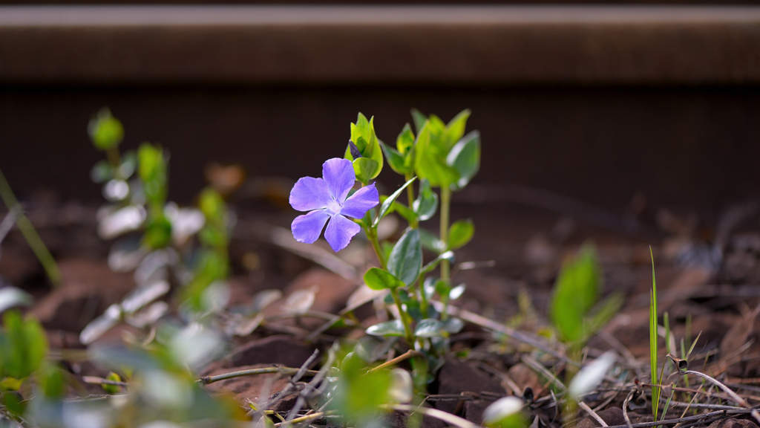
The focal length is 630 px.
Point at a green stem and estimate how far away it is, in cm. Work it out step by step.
Position in the image: (444, 241)
Edges: (444, 184), (444, 318)
Apparent size = 318 − 184 = 134 px
Physical size ≈ 6.7 cm
Distance from the camera = focal length × physical size / apparent size = 630 × 6.7 / 134 = 31.5 cm
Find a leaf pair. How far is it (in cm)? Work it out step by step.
Position in the image: (446, 151)
Edges: (431, 115), (462, 186)
Apparent size = √((462 − 431)² + (186 − 115)²) = 77 px
Physical size ≈ 3.7 cm
Distance from the camera = focal length × physical size / apparent size = 630 × 3.7 / 77 = 30.3 cm
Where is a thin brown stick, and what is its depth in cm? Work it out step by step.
Position in the image: (251, 373)
Edges: (195, 380), (317, 371)
Apparent size = √((317 − 195)² + (380 − 371)²) = 122 px
Physical size ≈ 5.0 cm
Distance from the camera = focal length × physical size / apparent size = 630 × 5.0 / 122 = 25.8 cm
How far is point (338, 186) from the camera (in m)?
0.240
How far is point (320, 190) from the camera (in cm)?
24.4
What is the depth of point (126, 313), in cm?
35.5
